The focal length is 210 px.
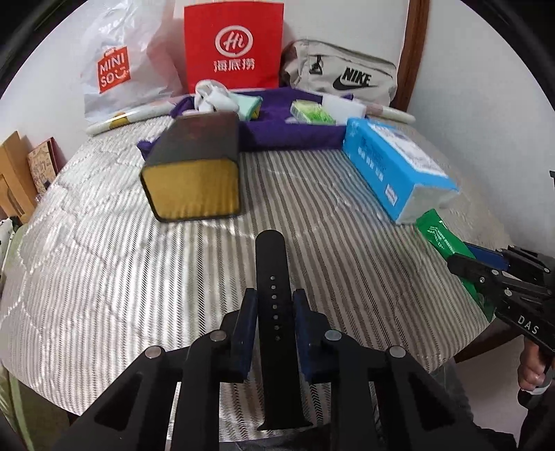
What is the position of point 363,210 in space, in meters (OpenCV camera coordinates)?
(0.094, -0.032, 0.210)

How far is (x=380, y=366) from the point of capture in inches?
2.45

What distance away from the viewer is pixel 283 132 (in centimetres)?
25.0

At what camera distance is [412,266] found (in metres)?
0.172

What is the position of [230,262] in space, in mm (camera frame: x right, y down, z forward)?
(-34, 16, 162)

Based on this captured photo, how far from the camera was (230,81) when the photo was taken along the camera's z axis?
396 millimetres

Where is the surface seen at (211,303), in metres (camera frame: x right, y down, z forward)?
(-0.044, 0.043, 0.140)

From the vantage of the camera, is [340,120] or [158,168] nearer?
[158,168]

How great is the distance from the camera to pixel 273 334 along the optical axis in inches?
4.29

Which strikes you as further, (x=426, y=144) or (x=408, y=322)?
(x=426, y=144)

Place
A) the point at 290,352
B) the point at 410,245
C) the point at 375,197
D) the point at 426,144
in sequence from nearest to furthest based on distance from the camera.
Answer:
the point at 290,352 → the point at 410,245 → the point at 375,197 → the point at 426,144

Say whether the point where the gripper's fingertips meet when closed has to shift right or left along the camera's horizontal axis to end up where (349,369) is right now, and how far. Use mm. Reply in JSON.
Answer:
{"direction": "right", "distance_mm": 26}

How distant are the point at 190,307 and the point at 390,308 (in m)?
0.151

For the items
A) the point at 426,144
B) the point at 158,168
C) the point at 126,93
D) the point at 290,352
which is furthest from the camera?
the point at 426,144

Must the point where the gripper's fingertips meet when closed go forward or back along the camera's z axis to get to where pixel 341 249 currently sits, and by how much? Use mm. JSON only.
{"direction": "forward", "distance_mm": 47}

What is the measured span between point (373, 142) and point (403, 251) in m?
0.125

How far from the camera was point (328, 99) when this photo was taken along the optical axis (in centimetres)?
31.8

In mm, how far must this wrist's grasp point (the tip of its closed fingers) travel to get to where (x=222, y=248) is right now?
63

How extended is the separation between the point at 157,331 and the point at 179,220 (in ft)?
0.328

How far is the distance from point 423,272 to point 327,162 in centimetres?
18.1

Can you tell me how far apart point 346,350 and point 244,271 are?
10.3cm

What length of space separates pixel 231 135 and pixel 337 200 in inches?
4.96

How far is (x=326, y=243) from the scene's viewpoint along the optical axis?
181 mm

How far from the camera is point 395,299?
15.1cm

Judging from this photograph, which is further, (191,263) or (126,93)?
(126,93)

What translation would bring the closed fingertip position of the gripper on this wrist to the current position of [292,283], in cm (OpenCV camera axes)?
(1.4, -0.3, 2.4)

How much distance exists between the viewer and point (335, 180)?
0.242m
